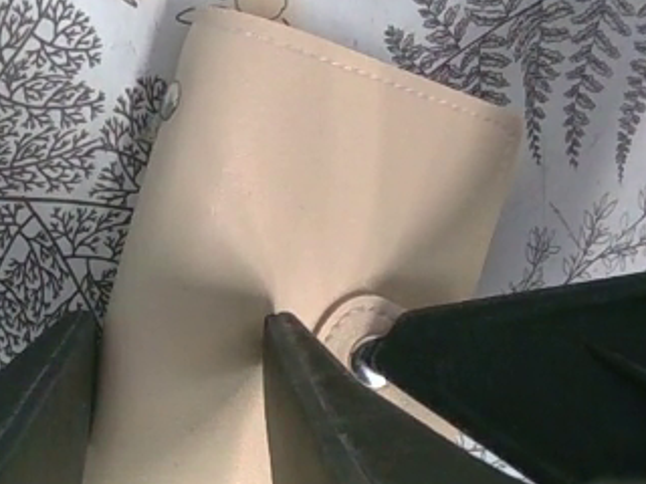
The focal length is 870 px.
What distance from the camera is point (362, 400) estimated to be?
10.4cm

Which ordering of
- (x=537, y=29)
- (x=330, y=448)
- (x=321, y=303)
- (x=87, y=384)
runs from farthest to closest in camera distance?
(x=537, y=29)
(x=321, y=303)
(x=87, y=384)
(x=330, y=448)

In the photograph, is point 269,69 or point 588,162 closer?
point 269,69

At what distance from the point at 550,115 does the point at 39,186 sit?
119 mm

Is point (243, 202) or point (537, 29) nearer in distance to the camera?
point (243, 202)

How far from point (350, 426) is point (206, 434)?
6.2 cm

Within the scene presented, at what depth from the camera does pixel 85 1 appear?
0.438 ft

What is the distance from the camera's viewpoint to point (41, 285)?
0.141m

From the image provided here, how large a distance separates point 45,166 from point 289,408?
0.189ft

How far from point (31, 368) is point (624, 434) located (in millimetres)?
94

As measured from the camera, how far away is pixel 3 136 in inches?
5.14

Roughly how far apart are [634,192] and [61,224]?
14.9 centimetres

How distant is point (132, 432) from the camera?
0.143 m

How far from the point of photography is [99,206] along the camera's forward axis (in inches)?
5.66

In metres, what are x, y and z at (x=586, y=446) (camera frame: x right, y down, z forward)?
(0.041, 0.033, 0.148)

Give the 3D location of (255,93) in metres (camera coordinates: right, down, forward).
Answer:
(-0.011, -0.024, 0.137)

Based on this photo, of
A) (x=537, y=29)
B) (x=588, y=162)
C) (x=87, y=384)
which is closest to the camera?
(x=87, y=384)

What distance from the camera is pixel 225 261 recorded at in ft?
0.465

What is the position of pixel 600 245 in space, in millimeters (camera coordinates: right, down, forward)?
(67, 1, 226)

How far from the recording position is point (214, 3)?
0.484ft

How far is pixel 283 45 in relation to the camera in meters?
0.138

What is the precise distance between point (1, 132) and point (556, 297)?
0.095 metres
